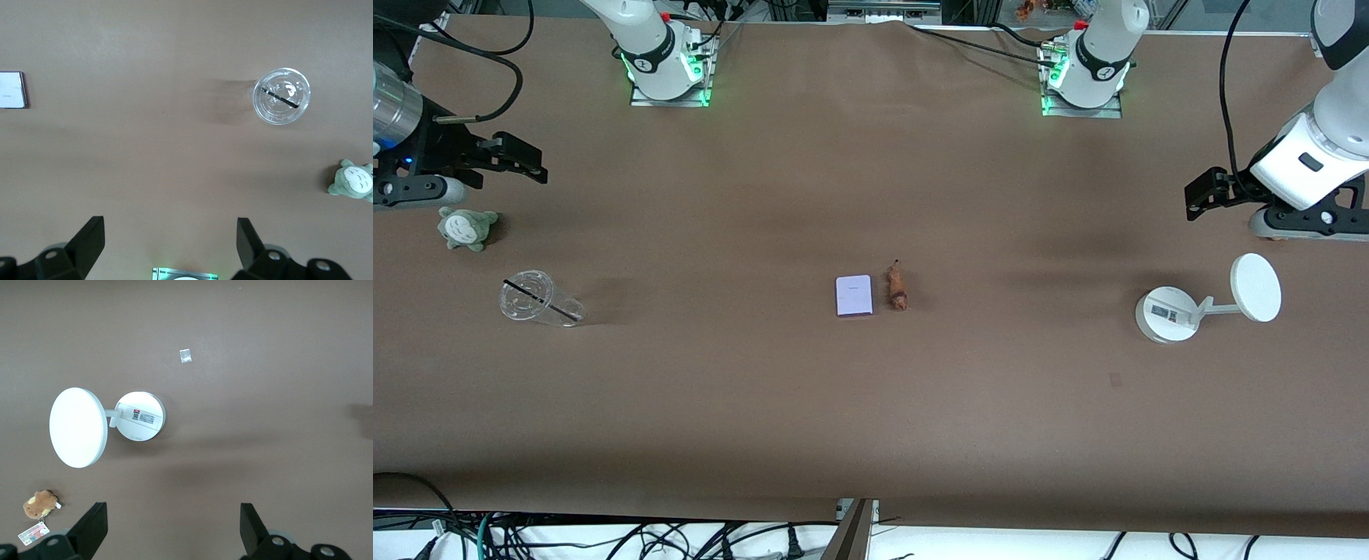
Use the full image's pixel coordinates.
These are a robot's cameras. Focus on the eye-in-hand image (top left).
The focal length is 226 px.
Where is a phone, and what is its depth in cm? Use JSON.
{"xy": [13, 90], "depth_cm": 54.3}
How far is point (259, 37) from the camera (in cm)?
49.5
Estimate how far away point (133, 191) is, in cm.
60.5
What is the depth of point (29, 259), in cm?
68.4
